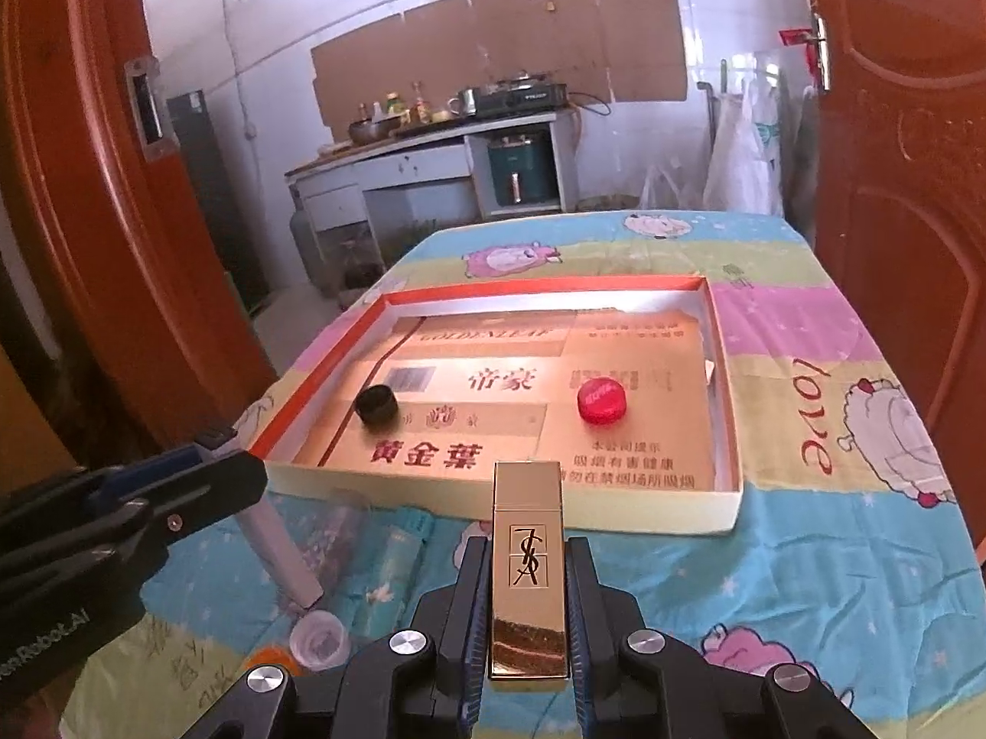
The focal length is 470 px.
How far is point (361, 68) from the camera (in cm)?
170.9
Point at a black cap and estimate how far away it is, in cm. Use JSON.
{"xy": [376, 406], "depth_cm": 31.5}
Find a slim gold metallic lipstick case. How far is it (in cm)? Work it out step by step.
Location: (529, 552)
Edge pixels: (492, 576), (564, 576)
Apparent size = 564 - 492 = 72 px
Real size ≈ 1.7 cm
Depth = focal length × real size / apparent size = 470 × 1.7 / 72 = 11.1 cm
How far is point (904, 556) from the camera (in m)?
0.177
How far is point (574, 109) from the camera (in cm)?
165.9
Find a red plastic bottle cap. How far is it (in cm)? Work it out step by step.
Location: (601, 400)
Edge pixels: (577, 401), (626, 401)
Apparent size = 626 - 577 = 49 px
Real size ≈ 2.9 cm
Depth = focal length × real size / apparent size = 470 × 2.9 / 49 = 27.8 cm
